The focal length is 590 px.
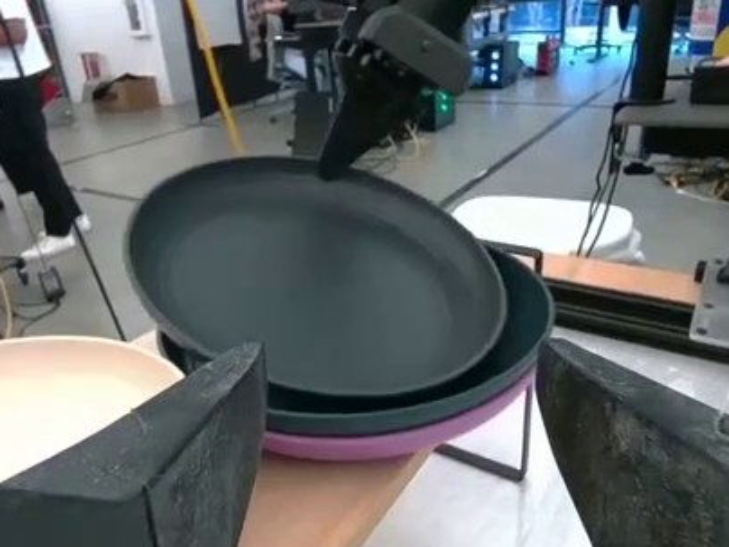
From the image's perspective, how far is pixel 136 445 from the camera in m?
0.067

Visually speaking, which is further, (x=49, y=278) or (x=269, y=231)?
(x=49, y=278)

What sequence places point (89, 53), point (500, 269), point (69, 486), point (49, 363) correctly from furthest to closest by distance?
1. point (89, 53)
2. point (500, 269)
3. point (49, 363)
4. point (69, 486)

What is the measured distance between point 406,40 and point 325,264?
12.7cm

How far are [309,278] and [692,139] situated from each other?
73.0cm

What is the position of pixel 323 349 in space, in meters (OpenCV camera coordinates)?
(-0.020, 0.037, 0.282)

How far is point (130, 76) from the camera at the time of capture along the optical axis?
5.783 metres

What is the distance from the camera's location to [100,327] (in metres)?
2.305

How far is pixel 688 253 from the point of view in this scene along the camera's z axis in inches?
102.10

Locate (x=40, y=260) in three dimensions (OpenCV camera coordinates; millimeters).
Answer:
(-1600, -62, 2821)

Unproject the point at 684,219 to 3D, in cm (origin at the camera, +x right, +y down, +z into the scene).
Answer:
(159.0, -26.9, 293.9)

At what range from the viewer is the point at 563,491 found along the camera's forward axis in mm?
412

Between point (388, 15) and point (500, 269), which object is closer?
point (388, 15)

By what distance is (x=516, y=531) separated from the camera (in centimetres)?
38.5

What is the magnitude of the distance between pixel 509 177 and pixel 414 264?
130.39 inches

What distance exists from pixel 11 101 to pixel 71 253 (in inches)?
32.57

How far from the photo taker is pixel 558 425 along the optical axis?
3.81 inches

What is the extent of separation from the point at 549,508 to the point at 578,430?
1.149ft

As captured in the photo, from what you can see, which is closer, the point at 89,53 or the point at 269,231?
the point at 269,231

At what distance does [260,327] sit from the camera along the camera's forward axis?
11.30 inches

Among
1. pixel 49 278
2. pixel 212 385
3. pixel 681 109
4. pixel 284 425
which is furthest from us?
pixel 49 278

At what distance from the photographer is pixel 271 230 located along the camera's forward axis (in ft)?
1.113

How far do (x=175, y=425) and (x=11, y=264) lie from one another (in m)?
3.118
